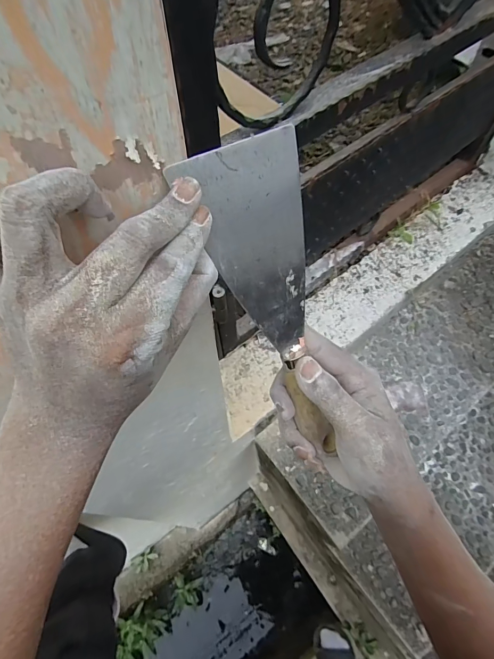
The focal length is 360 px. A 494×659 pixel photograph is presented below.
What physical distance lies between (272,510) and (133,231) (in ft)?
4.10

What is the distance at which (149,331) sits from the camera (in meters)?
0.14

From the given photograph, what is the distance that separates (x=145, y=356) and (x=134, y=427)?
25.0cm

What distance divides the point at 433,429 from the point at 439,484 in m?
0.17

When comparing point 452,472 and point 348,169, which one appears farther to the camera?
point 452,472

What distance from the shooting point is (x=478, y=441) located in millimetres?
875

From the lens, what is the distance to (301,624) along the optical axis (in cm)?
138.7

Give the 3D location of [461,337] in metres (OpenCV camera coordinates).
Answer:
(0.506, 0.019, 0.859)

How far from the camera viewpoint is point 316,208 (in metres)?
0.58

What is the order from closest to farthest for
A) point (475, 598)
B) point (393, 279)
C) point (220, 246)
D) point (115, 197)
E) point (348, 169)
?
point (115, 197)
point (220, 246)
point (475, 598)
point (348, 169)
point (393, 279)

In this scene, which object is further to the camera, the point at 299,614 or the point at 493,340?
the point at 299,614

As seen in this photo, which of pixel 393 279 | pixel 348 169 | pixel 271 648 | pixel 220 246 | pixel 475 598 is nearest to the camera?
pixel 220 246

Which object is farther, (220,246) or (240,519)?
(240,519)

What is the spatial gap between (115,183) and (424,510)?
0.25 metres

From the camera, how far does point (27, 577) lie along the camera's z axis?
16.3 cm

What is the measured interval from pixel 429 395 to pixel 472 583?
1.945 ft

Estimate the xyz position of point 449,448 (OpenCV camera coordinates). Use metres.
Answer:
(0.481, 0.283, 0.865)

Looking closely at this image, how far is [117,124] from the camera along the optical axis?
138mm

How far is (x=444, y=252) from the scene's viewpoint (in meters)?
0.85

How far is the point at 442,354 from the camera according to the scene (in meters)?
0.83

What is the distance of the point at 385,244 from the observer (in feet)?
2.85

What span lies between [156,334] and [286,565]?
166.9 centimetres

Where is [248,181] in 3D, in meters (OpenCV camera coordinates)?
(0.001, -0.075, 0.183)
